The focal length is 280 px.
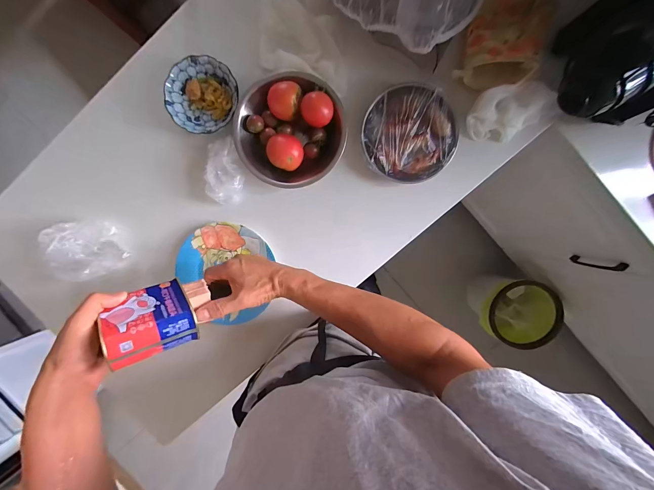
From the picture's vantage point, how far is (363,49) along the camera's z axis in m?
0.485

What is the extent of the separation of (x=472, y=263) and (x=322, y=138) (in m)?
1.034

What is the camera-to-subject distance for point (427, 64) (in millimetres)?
470

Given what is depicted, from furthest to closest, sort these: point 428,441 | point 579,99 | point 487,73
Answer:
point 487,73 → point 579,99 → point 428,441

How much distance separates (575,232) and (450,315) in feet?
2.350

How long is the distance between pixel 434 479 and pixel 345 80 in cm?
54.3

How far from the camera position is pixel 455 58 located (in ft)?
1.539

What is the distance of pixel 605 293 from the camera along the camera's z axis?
0.930 m

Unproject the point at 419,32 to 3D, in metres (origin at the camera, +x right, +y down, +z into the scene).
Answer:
(0.126, -0.289, 0.386)

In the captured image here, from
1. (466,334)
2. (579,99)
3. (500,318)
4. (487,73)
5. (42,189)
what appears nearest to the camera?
(579,99)

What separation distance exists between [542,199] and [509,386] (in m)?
0.769

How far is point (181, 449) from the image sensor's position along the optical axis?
590 mm

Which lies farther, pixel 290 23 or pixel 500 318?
pixel 500 318

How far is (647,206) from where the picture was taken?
0.541 metres

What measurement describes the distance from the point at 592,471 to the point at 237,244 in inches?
20.11

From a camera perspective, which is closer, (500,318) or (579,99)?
(579,99)

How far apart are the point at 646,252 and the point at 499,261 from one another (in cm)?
58.2

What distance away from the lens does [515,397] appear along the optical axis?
243 mm

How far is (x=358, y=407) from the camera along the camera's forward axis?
0.860ft

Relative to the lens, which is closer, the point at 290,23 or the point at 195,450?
the point at 290,23

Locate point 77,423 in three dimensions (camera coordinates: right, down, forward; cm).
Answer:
(-26.0, 18.6, 29.5)

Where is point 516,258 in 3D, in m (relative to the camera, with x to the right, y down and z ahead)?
(0.728, 0.054, 1.093)

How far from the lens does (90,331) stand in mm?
311
